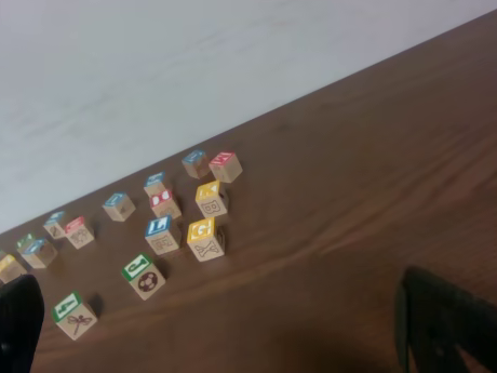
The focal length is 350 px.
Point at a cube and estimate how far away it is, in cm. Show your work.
Pixel: (74, 315)
Opposite edges: (61, 302), (86, 330)
Size in the image = √((86 − 61)² + (330 − 302)²) = 38 px
True size ≈ 3.9 cm
Distance from the camera = focal length × true size ÷ size in the image = 350 × 3.9 ÷ 38 = 35.9 cm
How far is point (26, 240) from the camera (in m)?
0.53
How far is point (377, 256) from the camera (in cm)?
28.6
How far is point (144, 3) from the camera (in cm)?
51.8
